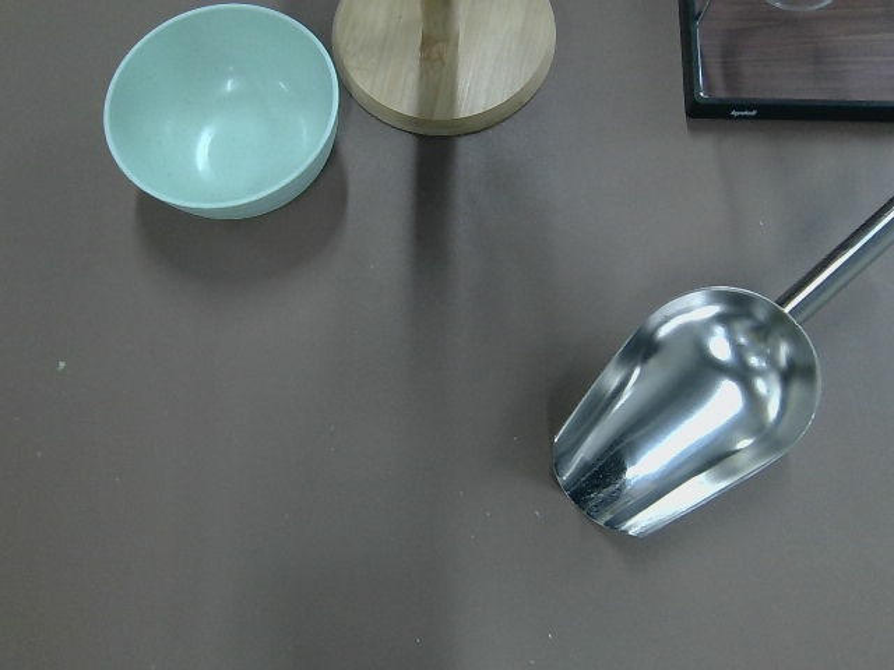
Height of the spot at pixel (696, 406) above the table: 0.020 m
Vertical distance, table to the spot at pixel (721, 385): 0.021 m
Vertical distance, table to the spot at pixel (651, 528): 0.019 m
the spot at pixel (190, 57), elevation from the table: 0.037 m
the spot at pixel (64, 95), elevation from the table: 0.000 m
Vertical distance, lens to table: 0.376 m
